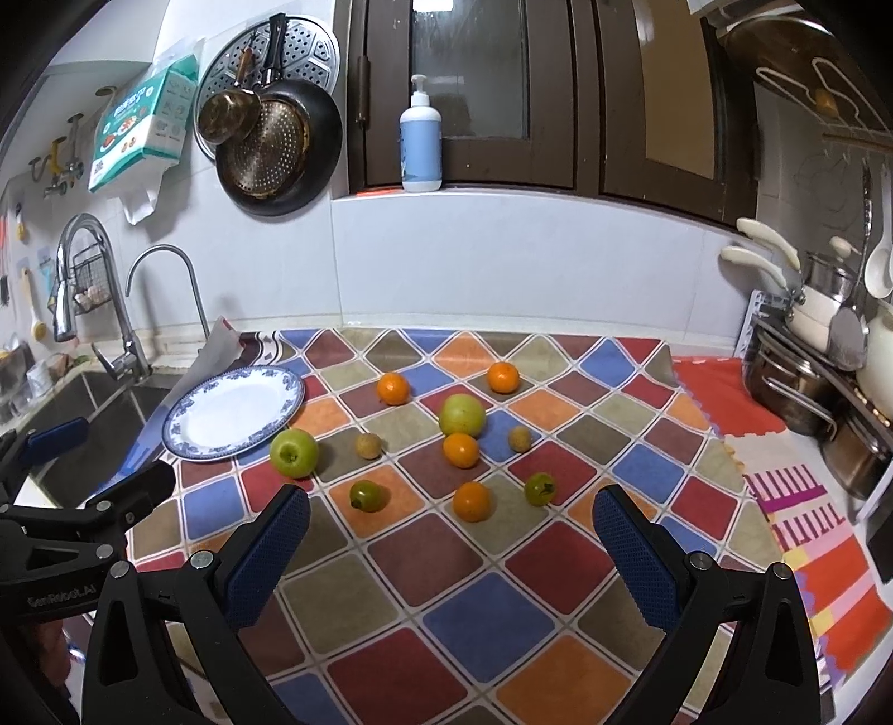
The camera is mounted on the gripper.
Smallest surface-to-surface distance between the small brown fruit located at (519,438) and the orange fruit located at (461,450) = 1.6 in
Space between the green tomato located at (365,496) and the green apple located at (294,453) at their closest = 2.0 in
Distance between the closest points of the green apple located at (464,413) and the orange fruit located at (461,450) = 0.5 in
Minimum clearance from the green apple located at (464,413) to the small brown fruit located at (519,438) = 1.1 in
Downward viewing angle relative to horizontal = 28°
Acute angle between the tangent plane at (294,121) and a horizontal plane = 88°
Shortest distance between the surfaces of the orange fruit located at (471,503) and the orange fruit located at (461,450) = 1.6 in
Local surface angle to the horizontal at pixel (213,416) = 1°
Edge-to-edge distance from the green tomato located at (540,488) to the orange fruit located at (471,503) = 1.4 in
